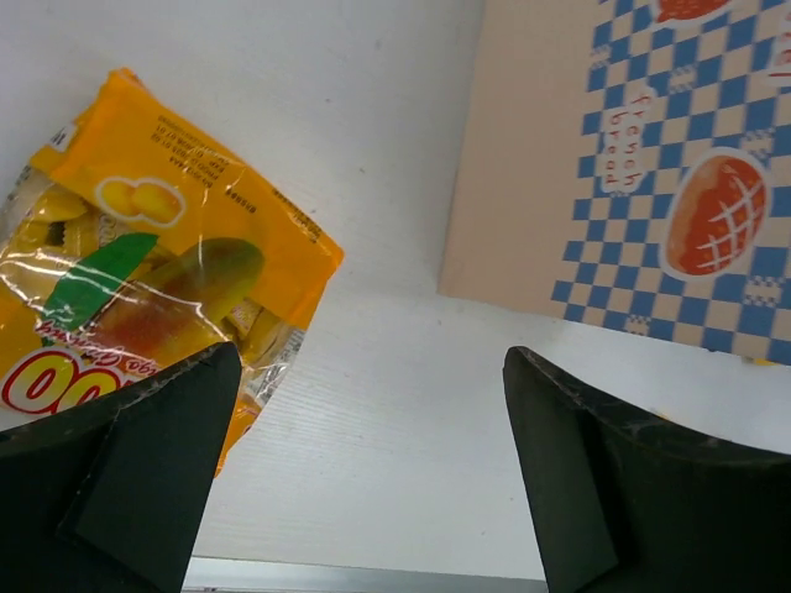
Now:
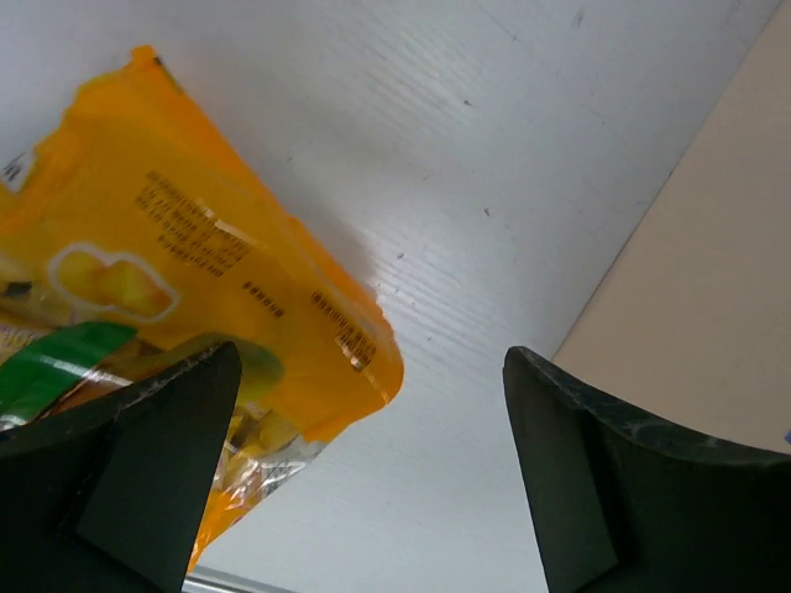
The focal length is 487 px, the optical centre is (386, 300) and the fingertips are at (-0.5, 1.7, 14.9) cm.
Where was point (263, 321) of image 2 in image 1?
[243, 218]
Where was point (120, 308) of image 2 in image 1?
[146, 216]
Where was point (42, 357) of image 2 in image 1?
[86, 277]
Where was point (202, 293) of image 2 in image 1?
[200, 201]
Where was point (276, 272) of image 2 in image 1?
[246, 179]
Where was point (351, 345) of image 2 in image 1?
[304, 223]
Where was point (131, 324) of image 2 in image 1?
[154, 231]
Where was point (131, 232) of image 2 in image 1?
[149, 160]
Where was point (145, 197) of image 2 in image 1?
[158, 133]
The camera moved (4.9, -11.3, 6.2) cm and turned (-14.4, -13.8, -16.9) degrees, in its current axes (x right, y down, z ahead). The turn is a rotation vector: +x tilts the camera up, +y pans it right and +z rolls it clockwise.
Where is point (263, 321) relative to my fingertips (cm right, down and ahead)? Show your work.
Match in image 1: (243, 218)
Lens distortion: small
With the camera's turn undone = (243, 218) rotated by (14.4, 13.8, 16.9) degrees = (406, 67)
Parallax in y = 67 − 321 = -254 px
Pixels from centre = 67 − 300 = -233 px
Depth = (focal length × move down − pixels from centre × move ahead) / parallax = (487 × (-11.3) − (-233) × 6.2) / (-254) = (-5503.1 − (-1444.6)) / (-254) = -4058.5 / (-254) = 16.0 cm
Right of the camera = (x − centre x) × depth / focal length = (263 − 386) × 16.0 / 487 = -4.0 cm
Down from the camera = (y − centre y) × depth / focal length = (321 − 300) × 16.0 / 487 = 0.7 cm
Offset = (right, down, depth) − fingertips = (-4.0, 0.7, 16.0) − (-0.5, 1.7, 14.9) = (-3.5, -1.0, 1.1) cm
Between the fingers? maybe
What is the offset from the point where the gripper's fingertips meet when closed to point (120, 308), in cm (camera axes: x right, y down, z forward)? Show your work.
Match in image 1: (146, 216)
Lens distortion: small
With the camera's turn undone = (146, 216) rotated by (14.4, 13.8, 16.9) degrees = (315, 43)
Parallax in y = 43 − 308 = -265 px
Pixels from centre = 43 − 300 = -257 px
Depth = (focal length × move down − pixels from centre × move ahead) / parallax = (487 × (-11.3) − (-257) × 6.2) / (-265) = (-5503.1 − (-1593.4)) / (-265) = -3909.7 / (-265) = 14.8 cm
Right of the camera = (x − centre x) × depth / focal length = (120 − 386) × 14.8 / 487 = -8.1 cm
Down from the camera = (y − centre y) × depth / focal length = (308 − 300) × 14.8 / 487 = 0.2 cm
Offset = (right, down, depth) − fingertips = (-8.1, 0.2, 14.8) − (-0.5, 1.7, 14.9) = (-7.6, -1.5, -0.1) cm
Between the fingers? no
